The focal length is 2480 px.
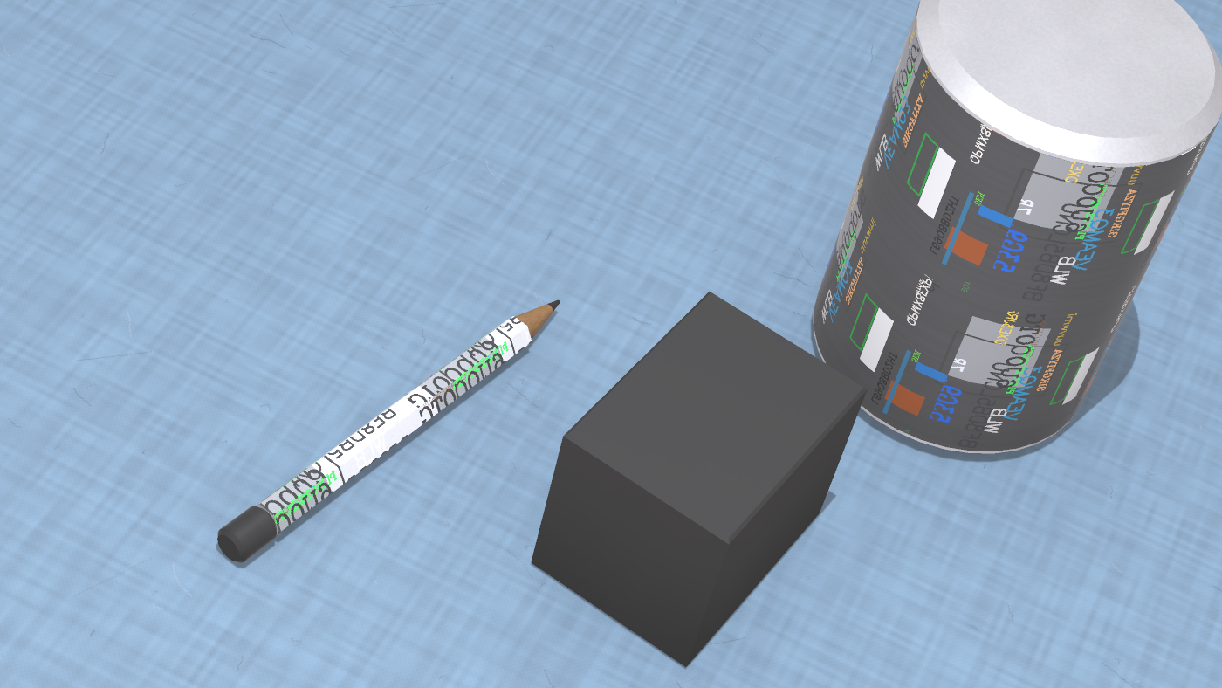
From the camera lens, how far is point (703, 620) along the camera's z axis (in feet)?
1.829

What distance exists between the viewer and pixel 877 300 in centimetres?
60.7

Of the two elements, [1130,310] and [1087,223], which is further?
[1130,310]

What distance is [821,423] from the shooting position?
0.563m

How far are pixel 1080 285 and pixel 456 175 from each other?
17.5 cm

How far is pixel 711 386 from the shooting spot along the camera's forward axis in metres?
0.565

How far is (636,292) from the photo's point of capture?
2.127 feet

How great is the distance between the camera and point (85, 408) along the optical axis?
0.590 m

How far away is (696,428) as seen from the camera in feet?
1.822

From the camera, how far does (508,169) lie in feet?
2.200

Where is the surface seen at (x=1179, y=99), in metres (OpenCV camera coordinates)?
(0.129, -0.055, 0.565)

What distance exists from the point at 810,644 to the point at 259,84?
0.726 ft

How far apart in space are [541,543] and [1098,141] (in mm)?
156

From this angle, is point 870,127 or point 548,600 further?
point 870,127

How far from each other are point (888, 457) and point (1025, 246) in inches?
3.08

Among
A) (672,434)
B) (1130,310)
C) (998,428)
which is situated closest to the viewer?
(672,434)

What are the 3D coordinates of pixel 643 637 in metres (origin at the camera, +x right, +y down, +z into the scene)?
(0.008, 0.068, 0.573)
